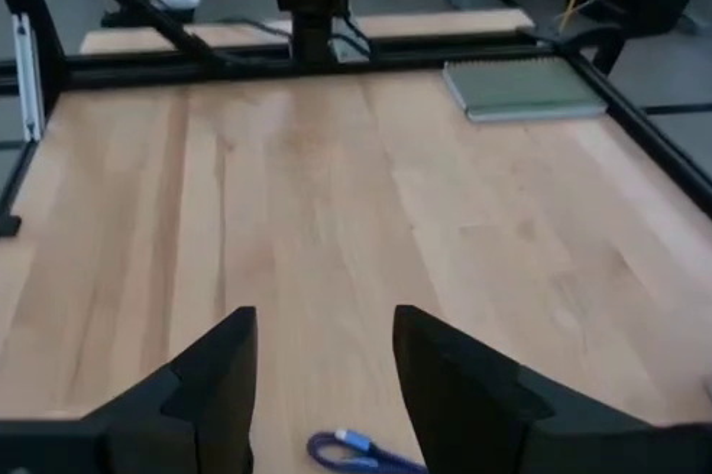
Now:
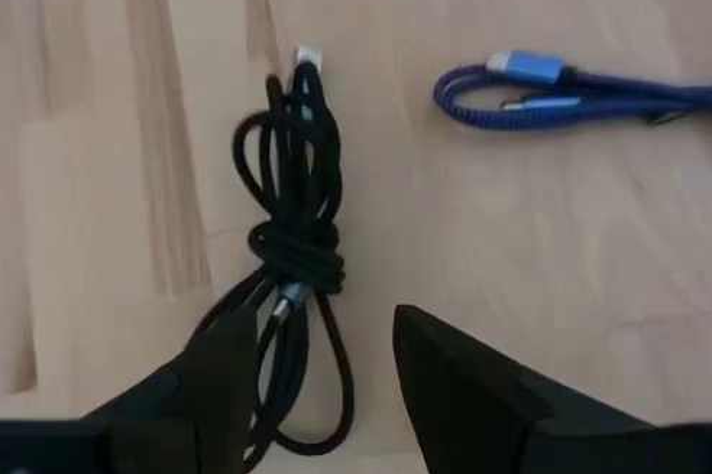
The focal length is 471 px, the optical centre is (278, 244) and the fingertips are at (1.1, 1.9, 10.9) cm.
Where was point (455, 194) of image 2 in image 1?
out of view
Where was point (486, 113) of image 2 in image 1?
[332, 462]
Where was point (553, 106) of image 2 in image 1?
[367, 464]
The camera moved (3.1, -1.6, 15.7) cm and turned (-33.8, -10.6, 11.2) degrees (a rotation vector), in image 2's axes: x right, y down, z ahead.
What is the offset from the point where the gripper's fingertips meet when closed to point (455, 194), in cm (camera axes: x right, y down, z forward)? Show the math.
Match in image 1: out of view, so can't triangulate
Estimated depth ≈ 17.5 cm
Right of the camera = (x − centre x) × depth / focal length = (455 − 278) × 17.5 / 471 = 6.6 cm
Down from the camera = (y − centre y) × depth / focal length = (194 − 244) × 17.5 / 471 = -1.9 cm
Offset = (right, down, depth) − fingertips = (6.6, -1.9, 17.5) − (1.1, 1.9, 10.9) = (5.5, -3.8, 6.6) cm
Is that point where the fingertips would close? no
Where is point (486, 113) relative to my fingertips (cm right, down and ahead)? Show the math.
Match in image 1: (332, 462)
Lens distortion: small
Corrected for the turn = (332, 462) rotated by (33.8, 10.6, -11.2) degrees = (431, 151)
Disparity in x = 431 − 486 = -55 px
Pixels from centre = 431 − 278 = 153 px
Depth = (focal length × move right − pixels from centre × move ahead) / disparity = (471 × 3.1 − 153 × 15.7) / (-55) = (1460.1 − 2402.1) / (-55) = -942 / (-55) = 17.1 cm
Right of the camera = (x − centre x) × depth / focal length = (486 − 278) × 17.1 / 471 = 7.6 cm
Down from the camera = (y − centre y) × depth / focal length = (113 − 244) × 17.1 / 471 = -4.8 cm
Offset = (right, down, depth) − fingertips = (7.6, -4.8, 17.1) − (1.1, 1.9, 10.9) = (6.5, -6.7, 6.2) cm
Is that point where the fingertips would close? no
